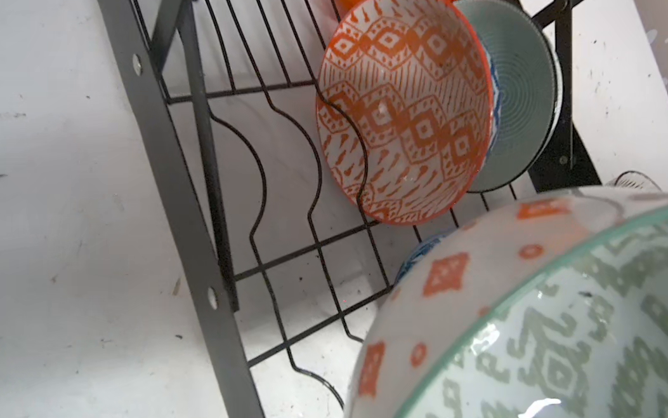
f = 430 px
pixel (x=583, y=412) observed depth (mm)	124
pixel (x=116, y=229) depth (mm)	213
pixel (x=116, y=229)–pixel (x=43, y=41) distance (mm)	97
pixel (x=43, y=41) depth from viewpoint (mm)	220
measured depth of pixel (x=307, y=138) (mm)	272
pixel (x=582, y=198) observed depth (mm)	81
camera-to-pixel (x=462, y=190) distance (mm)	205
sensor-to-pixel (x=85, y=316) distance (mm)	198
